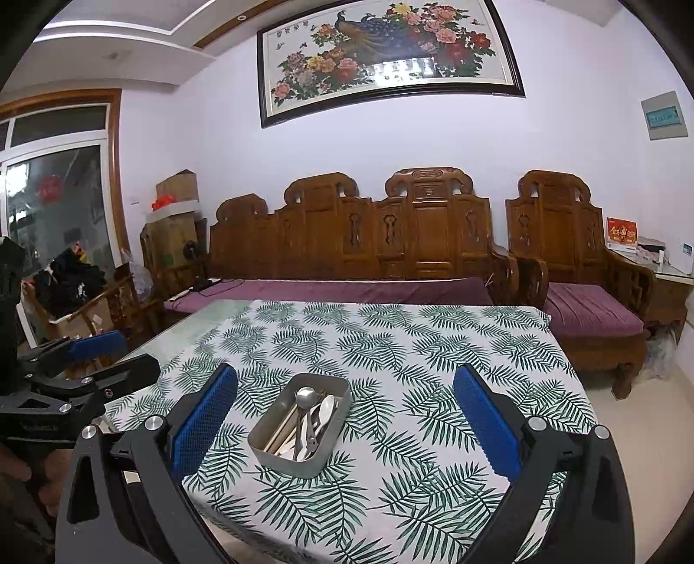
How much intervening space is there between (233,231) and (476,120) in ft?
6.312

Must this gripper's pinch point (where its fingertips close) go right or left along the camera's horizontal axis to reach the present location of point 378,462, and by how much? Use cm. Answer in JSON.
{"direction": "right", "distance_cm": 5.2}

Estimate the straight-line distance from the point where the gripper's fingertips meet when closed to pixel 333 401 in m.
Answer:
0.388

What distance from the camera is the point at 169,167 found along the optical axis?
6.615 feet

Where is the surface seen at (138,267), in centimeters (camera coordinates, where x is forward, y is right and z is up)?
(166.1, -165.4, 19.9)

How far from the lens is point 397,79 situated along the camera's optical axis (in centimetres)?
125.4

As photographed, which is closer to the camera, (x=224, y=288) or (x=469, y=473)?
(x=469, y=473)

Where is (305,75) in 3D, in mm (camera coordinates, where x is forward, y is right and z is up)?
(1406, -285, 1533)

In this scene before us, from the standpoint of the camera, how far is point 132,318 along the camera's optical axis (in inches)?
48.85

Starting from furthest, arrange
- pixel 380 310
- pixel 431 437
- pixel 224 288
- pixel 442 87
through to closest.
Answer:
pixel 224 288 > pixel 442 87 > pixel 380 310 > pixel 431 437

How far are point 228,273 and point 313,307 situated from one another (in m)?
1.349

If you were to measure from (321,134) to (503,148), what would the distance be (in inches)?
45.83

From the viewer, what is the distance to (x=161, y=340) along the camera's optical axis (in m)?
0.841

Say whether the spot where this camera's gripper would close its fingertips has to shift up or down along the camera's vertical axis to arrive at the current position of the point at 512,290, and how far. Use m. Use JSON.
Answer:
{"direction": "up", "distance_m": 0.044}

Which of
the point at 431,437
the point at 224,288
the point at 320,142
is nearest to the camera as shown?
the point at 431,437

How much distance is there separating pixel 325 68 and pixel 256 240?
1.382 meters

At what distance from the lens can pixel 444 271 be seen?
1450 millimetres

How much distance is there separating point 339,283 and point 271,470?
1.274 m

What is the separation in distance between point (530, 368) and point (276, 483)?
0.580 meters

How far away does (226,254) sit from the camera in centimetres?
202.8

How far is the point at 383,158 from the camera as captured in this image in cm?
148.4

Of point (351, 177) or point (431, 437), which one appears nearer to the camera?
point (431, 437)

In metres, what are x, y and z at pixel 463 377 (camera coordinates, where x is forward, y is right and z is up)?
(0.108, 0.053, -0.038)

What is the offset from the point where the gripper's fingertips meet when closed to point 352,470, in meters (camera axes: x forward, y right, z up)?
(0.226, 0.010, -0.243)

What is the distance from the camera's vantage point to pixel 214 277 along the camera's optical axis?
2112mm

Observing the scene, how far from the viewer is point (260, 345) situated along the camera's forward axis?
2.514 feet

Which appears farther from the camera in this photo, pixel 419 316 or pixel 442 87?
pixel 442 87
